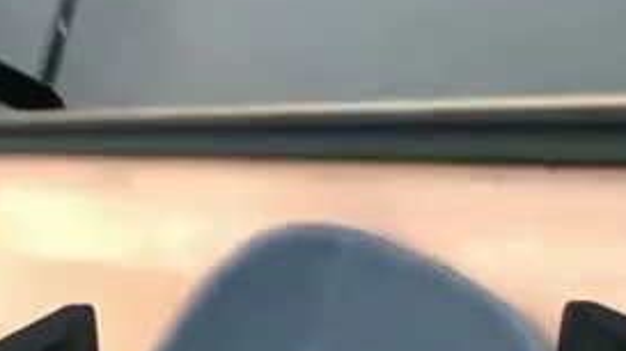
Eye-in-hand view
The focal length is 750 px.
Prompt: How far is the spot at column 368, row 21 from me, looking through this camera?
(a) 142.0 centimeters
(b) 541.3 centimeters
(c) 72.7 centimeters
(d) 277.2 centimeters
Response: a

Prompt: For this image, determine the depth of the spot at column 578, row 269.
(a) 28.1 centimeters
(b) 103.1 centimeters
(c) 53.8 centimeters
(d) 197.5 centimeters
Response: a

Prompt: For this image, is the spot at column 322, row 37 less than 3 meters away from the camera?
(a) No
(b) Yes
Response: b

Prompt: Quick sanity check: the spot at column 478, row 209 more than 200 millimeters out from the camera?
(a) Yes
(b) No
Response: a

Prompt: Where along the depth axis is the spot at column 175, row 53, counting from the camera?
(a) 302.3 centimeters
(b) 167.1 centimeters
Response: b

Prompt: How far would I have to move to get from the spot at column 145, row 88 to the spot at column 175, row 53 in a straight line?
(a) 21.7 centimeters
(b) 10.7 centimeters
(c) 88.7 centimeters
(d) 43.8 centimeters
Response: b

